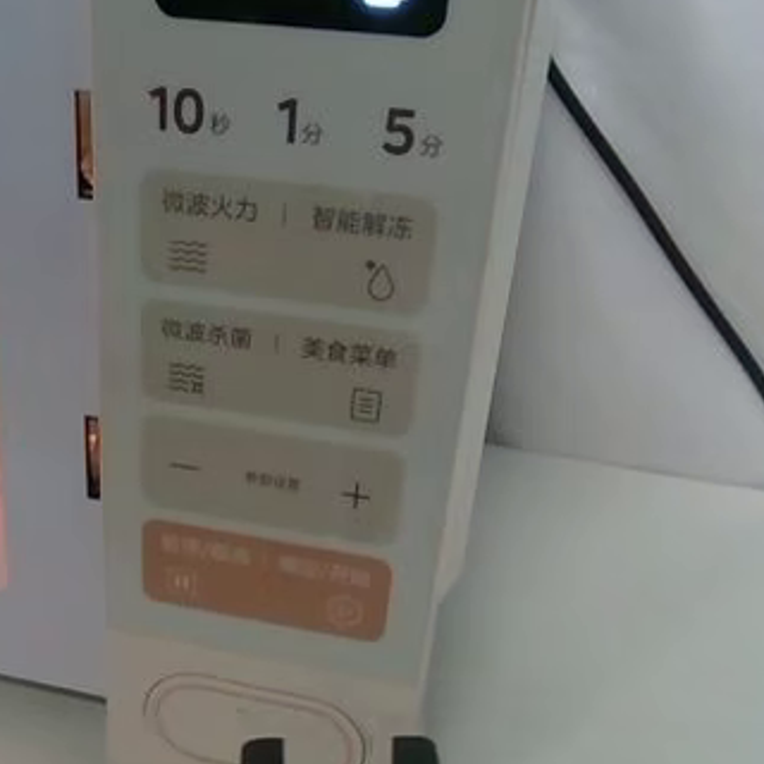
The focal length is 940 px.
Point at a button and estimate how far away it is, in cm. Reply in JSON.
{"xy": [206, 717], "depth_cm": 23.5}
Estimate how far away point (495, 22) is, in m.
0.15
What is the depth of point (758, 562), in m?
0.40
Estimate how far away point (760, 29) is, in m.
0.39
